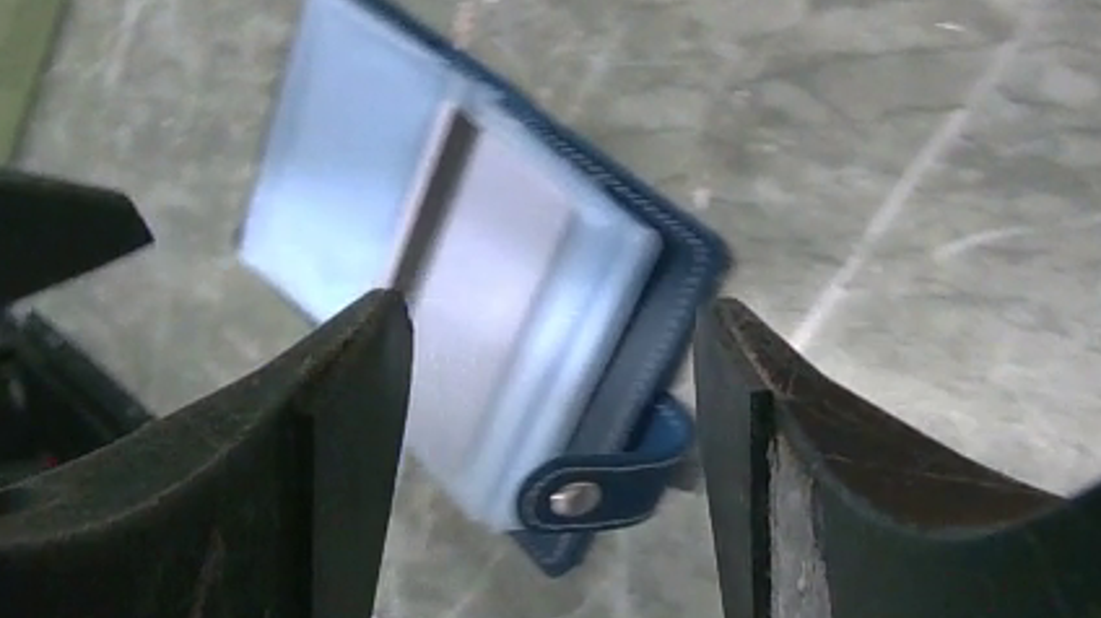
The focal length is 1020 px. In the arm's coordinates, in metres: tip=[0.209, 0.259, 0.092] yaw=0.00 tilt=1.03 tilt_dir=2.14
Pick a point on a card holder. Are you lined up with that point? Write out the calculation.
Card holder: pixel (556, 281)
Spot straight below the gripper: (837, 252)
Gap right in the image ≈ -0.069 m
Gap up in the image ≈ -0.012 m
Image right, in the arm's axes = (cos(yaw), sin(yaw)) = (cos(0.00), sin(0.00)) = (1.000, 0.000)
Image up, in the arm's axes = (-sin(yaw), cos(yaw)) = (0.000, 1.000)
Move = gap right * image right + gap up * image up = -0.069 * (1.000, 0.000) + (-0.012) * (0.000, 1.000) = (-0.069, -0.012) m
Goal = tip + move = (0.209, 0.259) + (-0.069, -0.012) = (0.140, 0.247) m
Distance to move = sqrt((-0.069)^2 + (-0.012)^2) = 0.070 m
Lined up (within 0.02 m)? 0.070 >= 0.02, so no
